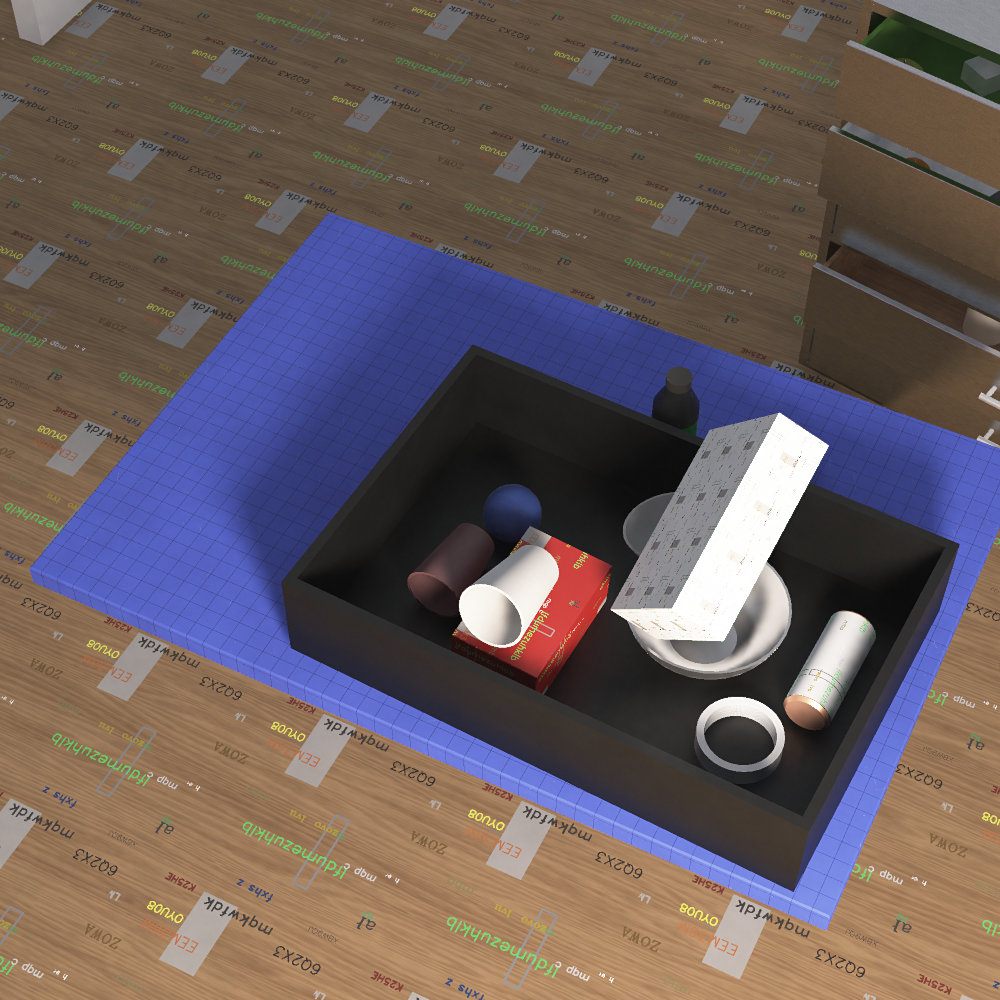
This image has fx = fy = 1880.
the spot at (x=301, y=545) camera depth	2.15 m
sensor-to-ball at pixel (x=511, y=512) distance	2.10 m
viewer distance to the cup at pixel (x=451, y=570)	2.04 m
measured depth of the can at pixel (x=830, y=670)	1.98 m
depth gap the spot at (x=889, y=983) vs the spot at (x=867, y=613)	0.52 m
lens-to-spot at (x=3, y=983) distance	2.60 m
